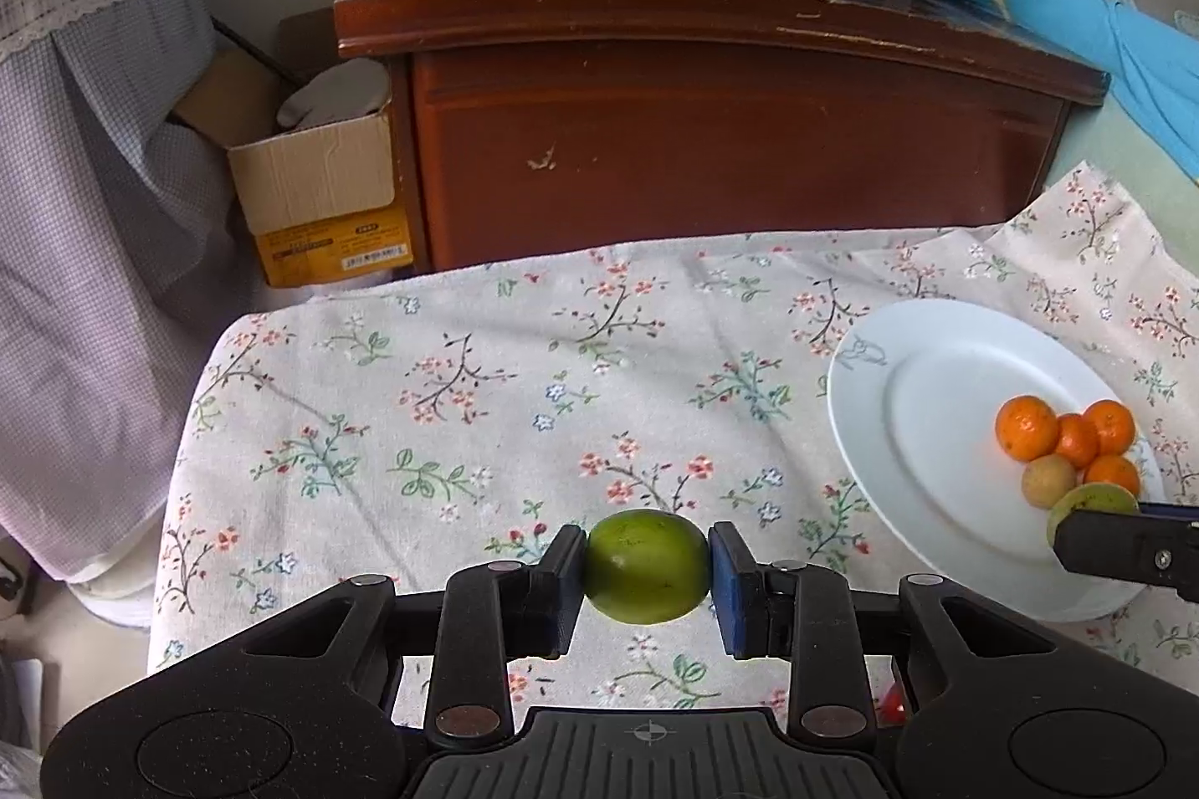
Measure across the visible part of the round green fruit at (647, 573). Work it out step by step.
True span ≈ 2.8 cm
Edge pixels: (647, 509), (647, 625)
Span in pixels = 625 - 509 = 116 px
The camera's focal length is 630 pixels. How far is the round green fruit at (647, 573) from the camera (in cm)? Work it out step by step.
Distance = focal length · true span / span in pixels = 630 · 2.8 / 116 = 15.2 cm
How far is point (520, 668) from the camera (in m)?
0.195
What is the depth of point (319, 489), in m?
0.233
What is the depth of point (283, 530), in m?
0.217
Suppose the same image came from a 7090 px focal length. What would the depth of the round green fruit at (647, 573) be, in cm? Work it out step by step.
Distance = focal length · true span / span in pixels = 7090 · 2.8 / 116 = 171.1 cm
